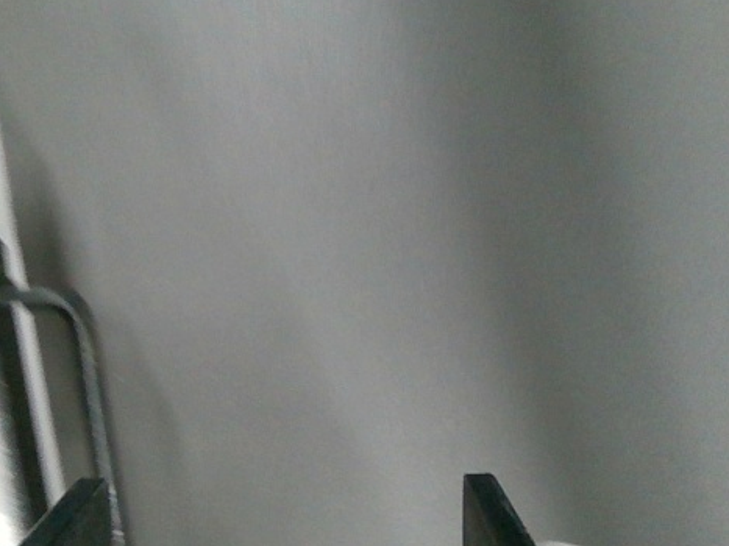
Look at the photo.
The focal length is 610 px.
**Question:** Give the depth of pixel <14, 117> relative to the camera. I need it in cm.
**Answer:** 33.5 centimetres

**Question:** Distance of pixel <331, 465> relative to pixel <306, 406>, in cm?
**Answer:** 4.6 centimetres

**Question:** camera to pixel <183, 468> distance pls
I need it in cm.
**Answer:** 38.5 centimetres

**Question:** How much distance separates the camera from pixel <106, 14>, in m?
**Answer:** 0.333 metres

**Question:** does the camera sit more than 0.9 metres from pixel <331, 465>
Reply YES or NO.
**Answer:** NO

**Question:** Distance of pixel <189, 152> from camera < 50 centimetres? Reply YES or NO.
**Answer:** YES

